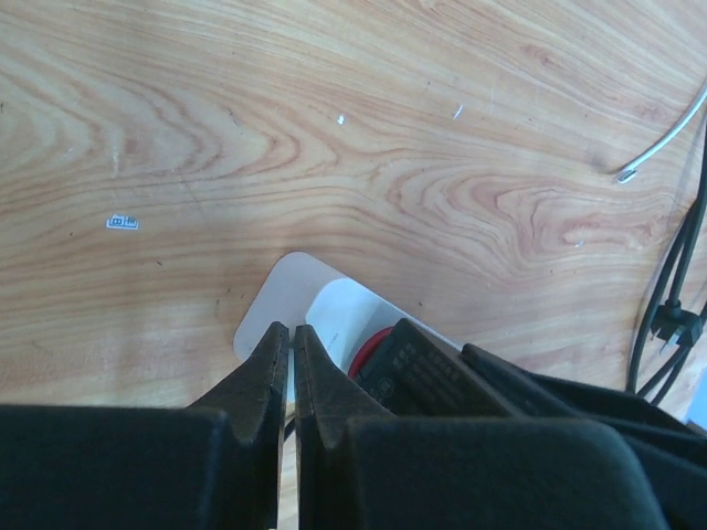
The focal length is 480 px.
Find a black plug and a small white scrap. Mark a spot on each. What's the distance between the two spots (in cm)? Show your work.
Black plug: pixel (676, 322), depth ≈ 42.0 cm
Small white scrap: pixel (120, 221), depth ≈ 13.5 cm
Offset across the image ≈ 39.6 cm
Depth offset = 42.0 − 13.5 = 28.5 cm
Total distance = √(offset across the image² + depth offset²) = √(39.6² + 28.5²) = 48.8 cm
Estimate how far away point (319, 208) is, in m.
0.175
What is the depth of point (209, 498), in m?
0.032
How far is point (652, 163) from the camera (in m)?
0.331
